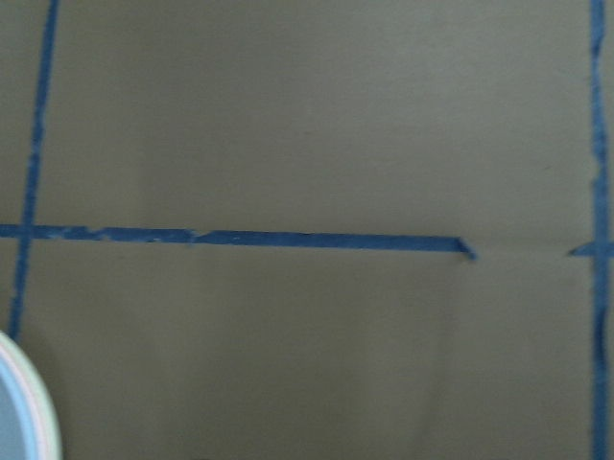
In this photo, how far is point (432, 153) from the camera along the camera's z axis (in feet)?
1.008

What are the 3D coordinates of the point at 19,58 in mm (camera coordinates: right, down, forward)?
(-225, -133, 345)

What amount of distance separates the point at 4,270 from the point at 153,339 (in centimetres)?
12.5

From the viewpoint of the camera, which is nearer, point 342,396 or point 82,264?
point 342,396

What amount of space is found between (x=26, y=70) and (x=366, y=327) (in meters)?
0.323

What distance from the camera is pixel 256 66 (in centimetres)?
32.7

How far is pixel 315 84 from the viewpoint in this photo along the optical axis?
0.321 metres

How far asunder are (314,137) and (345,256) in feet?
0.288

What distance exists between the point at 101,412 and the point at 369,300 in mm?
201

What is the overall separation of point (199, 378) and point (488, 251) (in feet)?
0.703

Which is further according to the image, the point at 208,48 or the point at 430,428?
the point at 208,48

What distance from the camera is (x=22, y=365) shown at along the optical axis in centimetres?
28.1

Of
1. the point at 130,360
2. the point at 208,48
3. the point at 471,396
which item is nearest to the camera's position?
the point at 471,396

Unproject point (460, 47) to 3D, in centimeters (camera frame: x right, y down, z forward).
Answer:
(10.8, -12.9, 31.4)

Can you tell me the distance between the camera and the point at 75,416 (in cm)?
30.8

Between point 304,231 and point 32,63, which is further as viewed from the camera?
point 32,63

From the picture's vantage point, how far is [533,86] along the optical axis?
0.306 metres

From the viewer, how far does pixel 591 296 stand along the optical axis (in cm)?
28.7

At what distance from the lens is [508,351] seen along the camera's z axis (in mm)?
288

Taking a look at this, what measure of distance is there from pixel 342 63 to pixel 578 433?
0.957 feet

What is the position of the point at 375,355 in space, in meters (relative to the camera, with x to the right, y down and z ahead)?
(0.045, 0.084, 0.295)

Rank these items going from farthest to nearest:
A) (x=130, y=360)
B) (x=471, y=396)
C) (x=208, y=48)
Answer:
1. (x=208, y=48)
2. (x=130, y=360)
3. (x=471, y=396)

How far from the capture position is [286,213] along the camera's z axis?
312 millimetres
